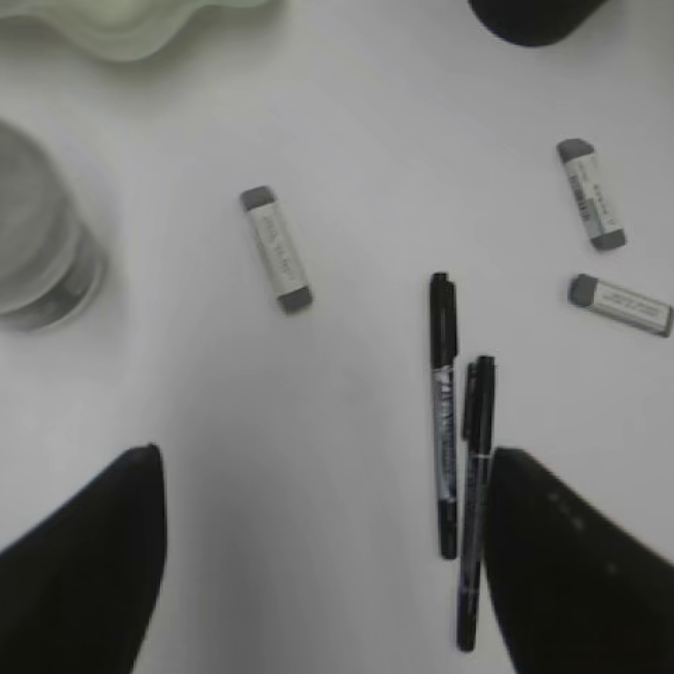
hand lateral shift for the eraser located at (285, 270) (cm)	1.6 left
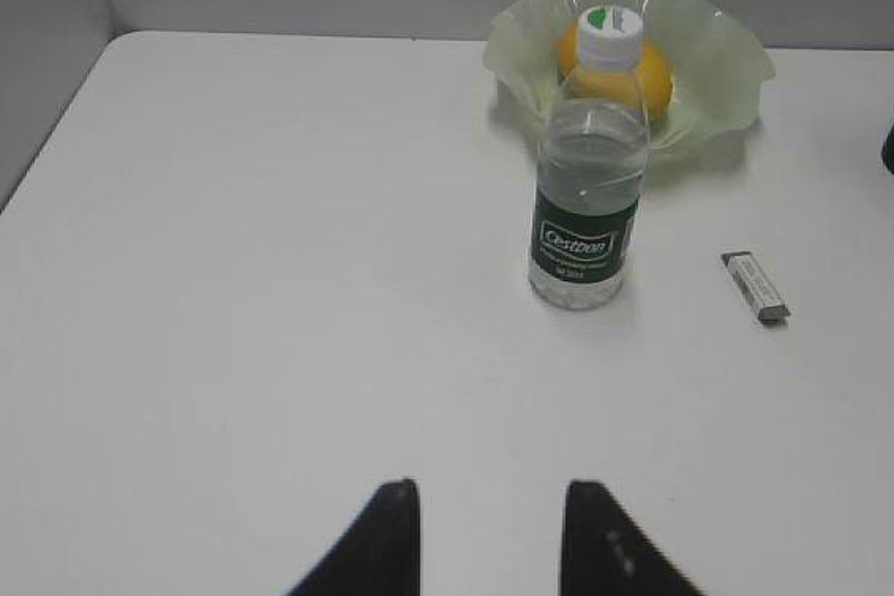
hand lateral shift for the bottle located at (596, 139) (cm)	5.8 right
